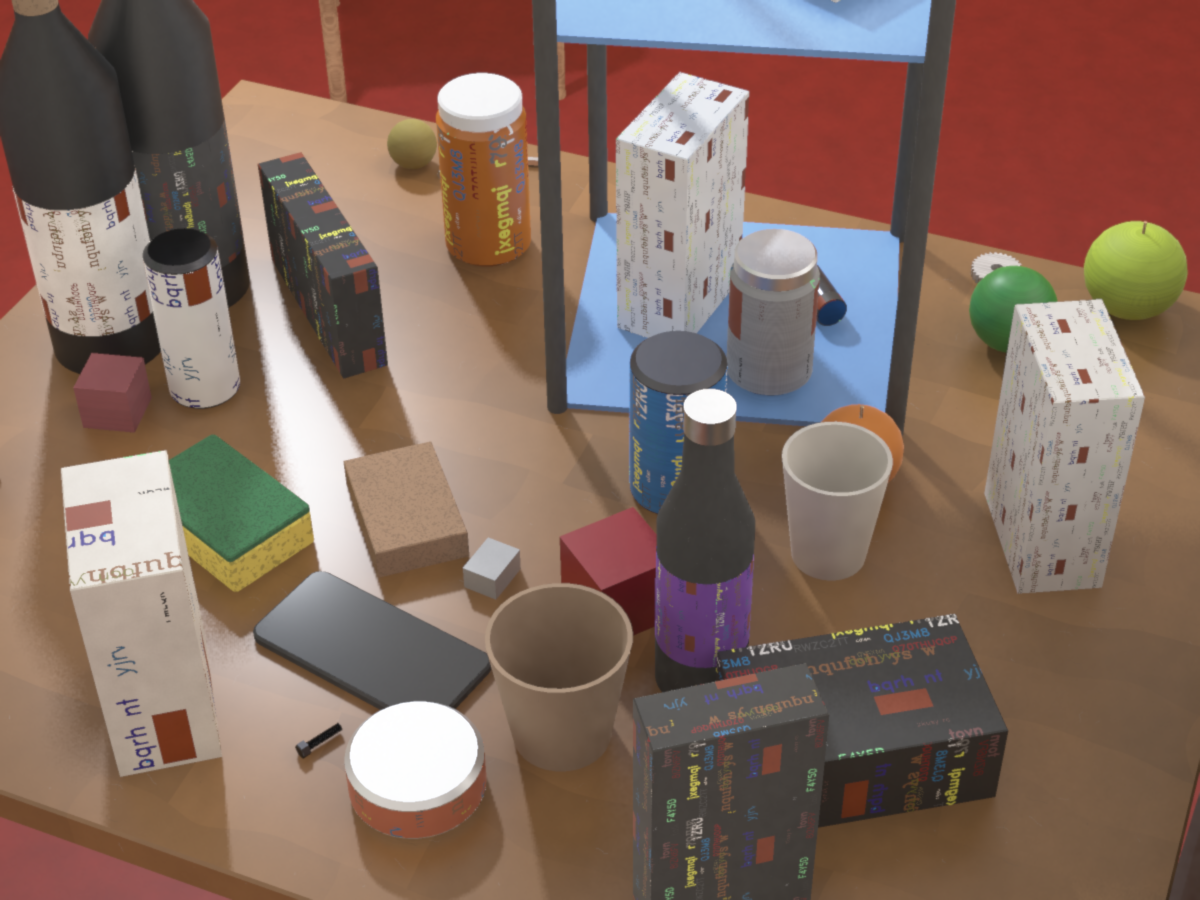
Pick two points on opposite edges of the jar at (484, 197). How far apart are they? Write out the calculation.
Physical span ~ 15.5 cm
Opposite edges: (479, 74), (487, 266)
Span in the image = sqrt((487 - 479)**2 + (266 - 74)**2) = 192 px
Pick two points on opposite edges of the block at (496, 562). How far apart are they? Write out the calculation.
Physical span ~ 3.8 cm
Opposite edges: (474, 590), (509, 546)
Span in the image = sqrt((509 - 474)**2 + (590 - 546)**2) = 56 px
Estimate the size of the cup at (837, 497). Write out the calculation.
Physical span ~ 10.7 cm
Opposite edges: (837, 422), (837, 579)
Span in the image = 579 - 422 = 157 px
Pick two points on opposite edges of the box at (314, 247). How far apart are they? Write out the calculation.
Physical span ~ 19.3 cm
Opposite edges: (263, 162), (386, 365)
Span in the image = sqrt((386 - 263)**2 + (365 - 162)**2) = 237 px
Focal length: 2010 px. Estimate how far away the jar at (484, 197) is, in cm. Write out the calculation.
Distance = focal length * physical span / span in the image = 2010 * 15.5 / 192 = 162.3 cm
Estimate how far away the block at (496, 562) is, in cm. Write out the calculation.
Distance = focal length * physical span / span in the image = 2010 * 3.8 / 56 = 136.4 cm
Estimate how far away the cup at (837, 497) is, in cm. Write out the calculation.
Distance = focal length * physical span / span in the image = 2010 * 10.7 / 157 = 137.0 cm
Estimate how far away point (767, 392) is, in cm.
149.9
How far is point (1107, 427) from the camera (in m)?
1.265
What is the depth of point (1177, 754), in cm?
125.9
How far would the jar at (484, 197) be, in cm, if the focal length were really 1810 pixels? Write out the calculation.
Distance = focal length * physical span / span in the image = 1810 * 15.5 / 192 = 146.1 cm
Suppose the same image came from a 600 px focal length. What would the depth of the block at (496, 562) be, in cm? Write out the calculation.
Distance = focal length * physical span / span in the image = 600 * 3.8 / 56 = 40.7 cm
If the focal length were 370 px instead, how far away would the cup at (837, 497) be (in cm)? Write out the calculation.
Distance = focal length * physical span / span in the image = 370 * 10.7 / 157 = 25.2 cm
